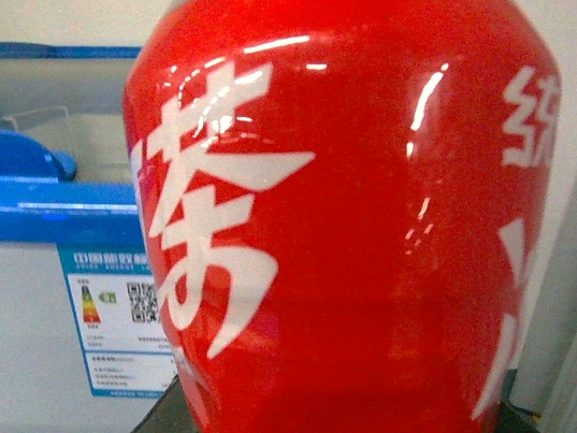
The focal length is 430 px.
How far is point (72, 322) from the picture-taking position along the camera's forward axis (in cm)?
21.7

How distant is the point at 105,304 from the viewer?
0.21 meters

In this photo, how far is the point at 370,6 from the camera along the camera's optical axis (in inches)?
2.24

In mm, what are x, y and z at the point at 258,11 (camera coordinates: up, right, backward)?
(28, -4, -58)

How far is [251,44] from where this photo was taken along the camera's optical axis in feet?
0.19

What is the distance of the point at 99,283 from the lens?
0.679 ft

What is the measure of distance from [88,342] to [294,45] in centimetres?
21.6

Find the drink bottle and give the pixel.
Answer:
(344, 239)

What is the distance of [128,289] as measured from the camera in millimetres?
208

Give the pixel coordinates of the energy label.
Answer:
[116, 330]

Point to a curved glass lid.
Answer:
(20,77)

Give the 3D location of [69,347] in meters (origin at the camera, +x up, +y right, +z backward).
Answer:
(-0.071, -0.118, -0.223)

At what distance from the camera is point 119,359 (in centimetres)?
22.5

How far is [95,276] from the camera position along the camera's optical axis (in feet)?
0.67
